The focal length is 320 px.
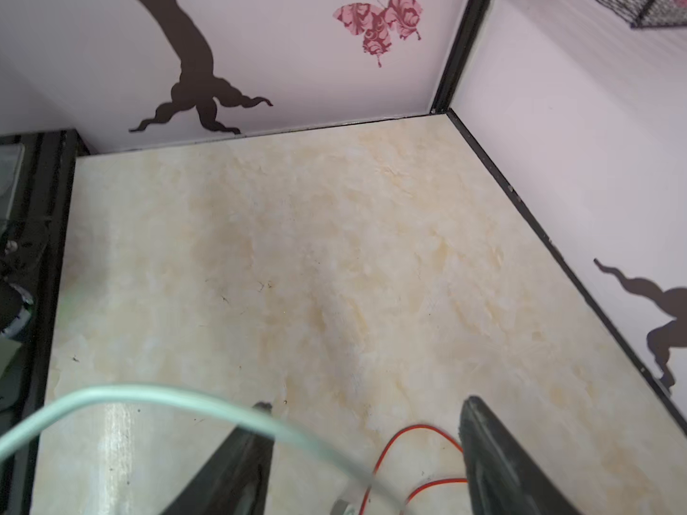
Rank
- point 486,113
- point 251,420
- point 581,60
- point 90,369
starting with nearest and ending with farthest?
point 251,420 → point 90,369 → point 581,60 → point 486,113

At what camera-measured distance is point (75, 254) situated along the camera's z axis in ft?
1.473

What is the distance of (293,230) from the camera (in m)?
0.502

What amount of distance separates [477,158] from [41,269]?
2.335ft

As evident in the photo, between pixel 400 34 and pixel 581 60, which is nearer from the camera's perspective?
pixel 581 60

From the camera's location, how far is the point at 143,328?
1.346ft

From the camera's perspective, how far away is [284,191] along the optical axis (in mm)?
537

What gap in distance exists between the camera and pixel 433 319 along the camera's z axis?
450 mm

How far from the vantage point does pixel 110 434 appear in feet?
1.172

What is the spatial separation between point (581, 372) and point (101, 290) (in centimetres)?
63.9

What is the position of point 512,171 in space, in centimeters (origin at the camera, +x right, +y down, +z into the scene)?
(34.2, -16.3, 61.2)

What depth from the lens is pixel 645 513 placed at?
1.177ft

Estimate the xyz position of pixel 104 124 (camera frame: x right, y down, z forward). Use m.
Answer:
(-0.412, -0.218, 0.574)

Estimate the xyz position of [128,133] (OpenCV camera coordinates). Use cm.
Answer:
(-38.8, -21.3, 59.7)

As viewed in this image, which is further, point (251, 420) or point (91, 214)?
point (91, 214)

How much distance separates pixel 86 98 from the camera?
1.748ft

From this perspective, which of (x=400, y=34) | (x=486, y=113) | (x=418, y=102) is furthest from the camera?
(x=418, y=102)

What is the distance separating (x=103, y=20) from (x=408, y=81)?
0.536m

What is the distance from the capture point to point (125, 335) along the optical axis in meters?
0.405

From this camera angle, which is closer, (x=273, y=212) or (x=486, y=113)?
(x=273, y=212)

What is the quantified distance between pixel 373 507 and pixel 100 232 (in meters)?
0.471

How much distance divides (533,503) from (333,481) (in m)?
0.344

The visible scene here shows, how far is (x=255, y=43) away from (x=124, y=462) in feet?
1.858
